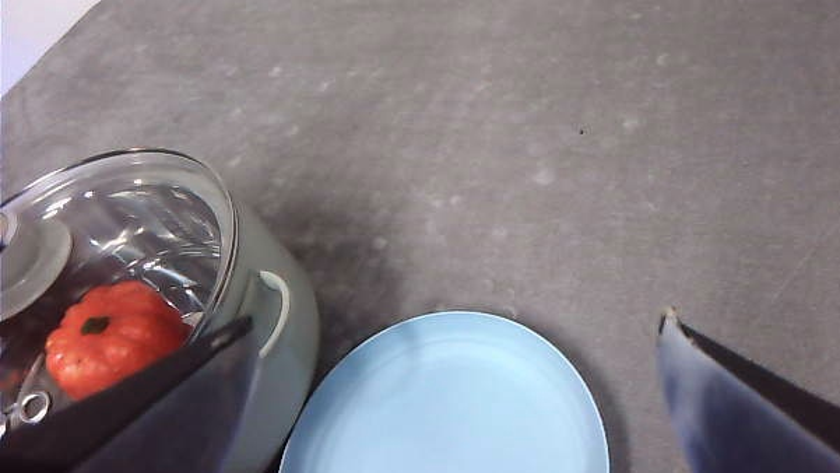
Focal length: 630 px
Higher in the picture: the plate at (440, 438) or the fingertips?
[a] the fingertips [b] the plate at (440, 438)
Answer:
a
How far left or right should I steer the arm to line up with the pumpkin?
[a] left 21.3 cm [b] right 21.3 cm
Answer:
a
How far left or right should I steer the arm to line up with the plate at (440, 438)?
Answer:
Left 1.0 cm
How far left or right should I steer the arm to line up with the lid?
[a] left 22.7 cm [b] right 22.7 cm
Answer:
a
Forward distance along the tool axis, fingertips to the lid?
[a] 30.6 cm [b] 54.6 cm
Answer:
a
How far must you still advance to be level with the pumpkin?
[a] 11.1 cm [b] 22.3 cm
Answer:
b
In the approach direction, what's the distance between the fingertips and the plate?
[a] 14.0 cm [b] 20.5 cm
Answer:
b
